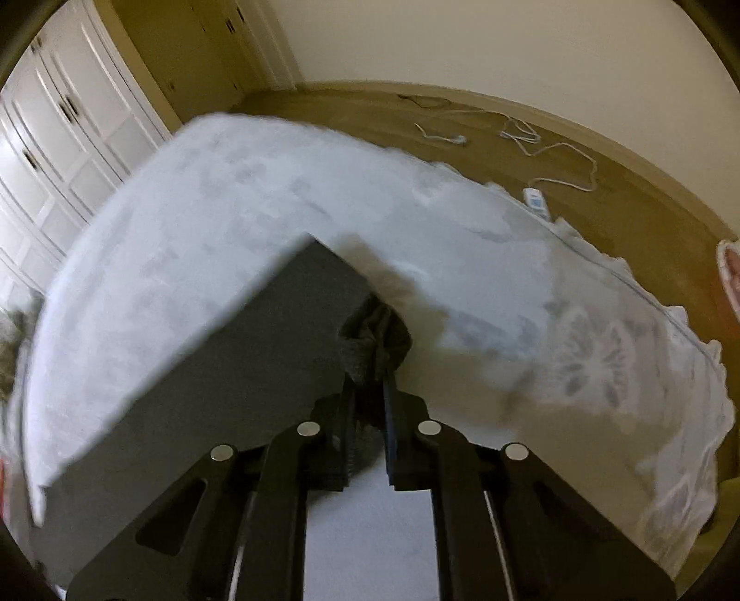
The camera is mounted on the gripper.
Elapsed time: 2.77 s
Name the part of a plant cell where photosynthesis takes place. The chloroplast
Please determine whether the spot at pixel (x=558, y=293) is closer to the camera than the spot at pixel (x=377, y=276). Yep
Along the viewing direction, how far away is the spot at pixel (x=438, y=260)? 140 mm
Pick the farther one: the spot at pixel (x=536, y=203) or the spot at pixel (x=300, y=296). The spot at pixel (x=536, y=203)
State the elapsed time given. The elapsed time is 2.77 s.
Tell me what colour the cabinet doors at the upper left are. The cabinet doors are white.
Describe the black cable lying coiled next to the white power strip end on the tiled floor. The floor isn't tiled; it looks like brown wood, with a mostly white cable lying on it.
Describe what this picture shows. A black two-fingered gripper pinches a dark grey piece of fabric on a pale, patterned bedspread, with white cabinets and a cable on the brown floor in the background.
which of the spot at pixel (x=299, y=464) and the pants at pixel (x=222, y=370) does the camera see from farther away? The pants at pixel (x=222, y=370)
